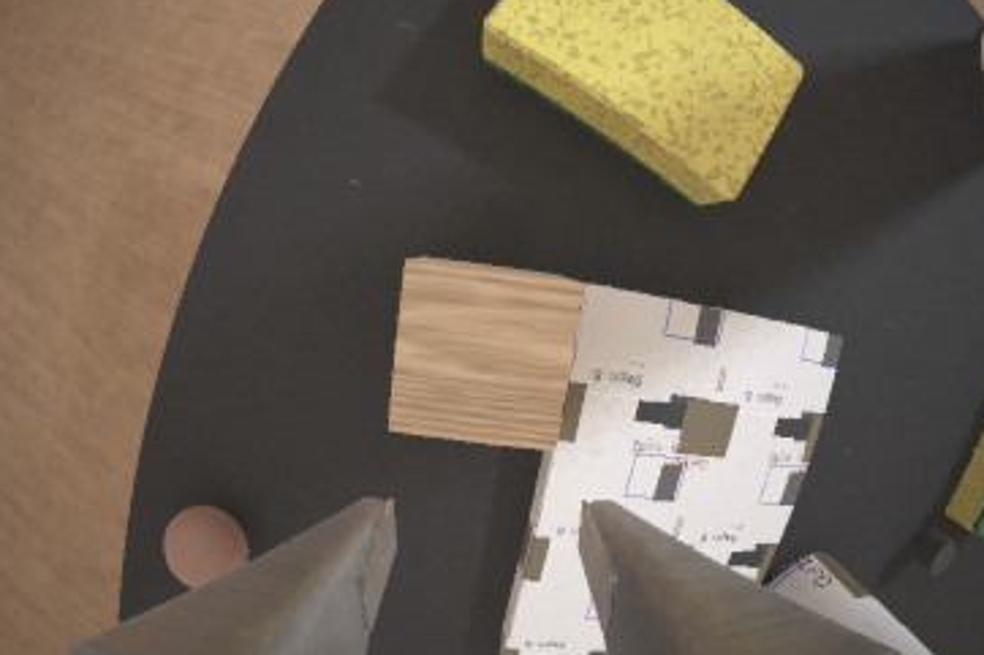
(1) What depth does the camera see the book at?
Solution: 0.197 meters.
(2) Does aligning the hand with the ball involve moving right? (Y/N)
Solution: N.
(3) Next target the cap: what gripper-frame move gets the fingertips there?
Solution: 0.292 meters to the right / 0.120 meters down / 0.097 meters forward.
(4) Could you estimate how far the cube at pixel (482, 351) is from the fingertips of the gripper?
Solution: 0.061 meters.
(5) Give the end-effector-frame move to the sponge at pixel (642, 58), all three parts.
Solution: 0.055 meters to the right / 0.129 meters up / 0.072 meters forward.
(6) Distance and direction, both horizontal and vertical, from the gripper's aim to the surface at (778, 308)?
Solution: 0.136 meters to the right / 0.036 meters up.
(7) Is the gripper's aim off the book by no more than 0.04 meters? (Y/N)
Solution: N.
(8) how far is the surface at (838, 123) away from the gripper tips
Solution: 0.246 meters.
